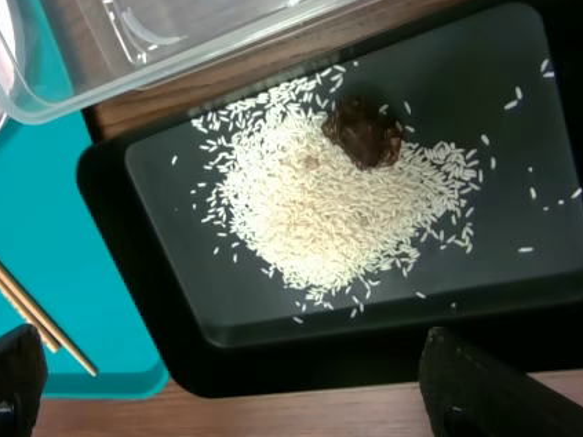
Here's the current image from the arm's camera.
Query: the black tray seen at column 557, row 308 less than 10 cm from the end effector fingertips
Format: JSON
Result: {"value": false}
